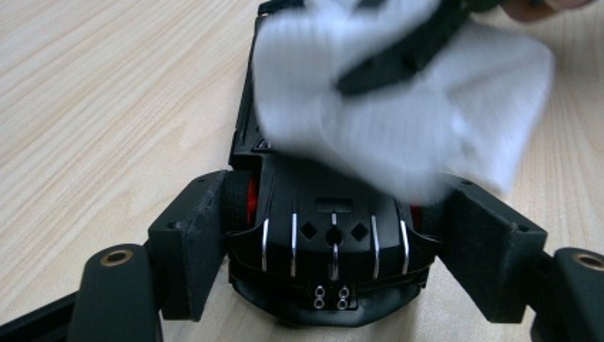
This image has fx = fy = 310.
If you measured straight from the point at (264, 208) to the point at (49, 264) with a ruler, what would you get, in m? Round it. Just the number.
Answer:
0.10
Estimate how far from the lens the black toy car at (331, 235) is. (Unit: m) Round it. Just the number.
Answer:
0.08
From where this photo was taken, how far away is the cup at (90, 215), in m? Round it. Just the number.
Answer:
cup not found
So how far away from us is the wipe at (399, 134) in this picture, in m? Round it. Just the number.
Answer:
0.09
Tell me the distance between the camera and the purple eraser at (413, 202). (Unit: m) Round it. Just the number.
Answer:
not found
